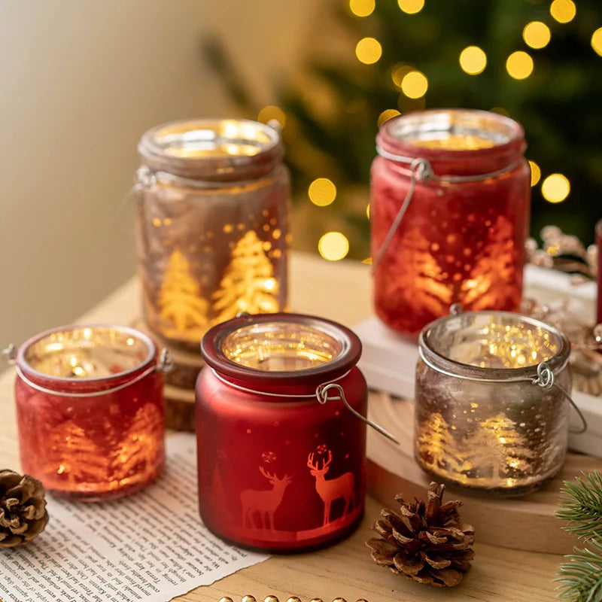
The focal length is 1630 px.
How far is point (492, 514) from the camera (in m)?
0.781
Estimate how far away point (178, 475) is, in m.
0.853
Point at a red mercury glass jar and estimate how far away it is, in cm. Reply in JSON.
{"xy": [280, 433], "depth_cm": 75.1}
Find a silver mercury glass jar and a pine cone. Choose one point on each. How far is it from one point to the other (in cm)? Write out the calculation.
Silver mercury glass jar: pixel (211, 225), depth: about 86.5 cm
Pine cone: pixel (424, 540), depth: about 74.8 cm
Gap in the image plane: about 18.3 cm
Depth gap = 86.5 - 74.8 = 11.7 cm
Total distance = sqrt(gap in the image plane^2 + depth gap^2) = sqrt(18.3^2 + 11.7^2) = 21.7 cm
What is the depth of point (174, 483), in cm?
84.6
